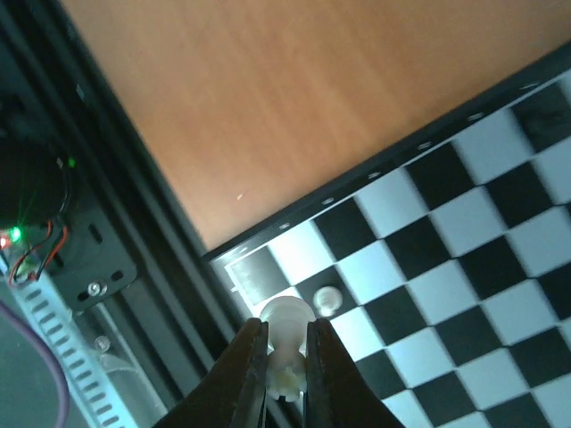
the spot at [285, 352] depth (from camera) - 3.4 in
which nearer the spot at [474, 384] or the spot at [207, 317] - The spot at [474, 384]
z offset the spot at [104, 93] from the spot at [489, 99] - 2.5 in
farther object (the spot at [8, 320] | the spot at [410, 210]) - The spot at [8, 320]
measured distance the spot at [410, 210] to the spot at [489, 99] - 3.0 in
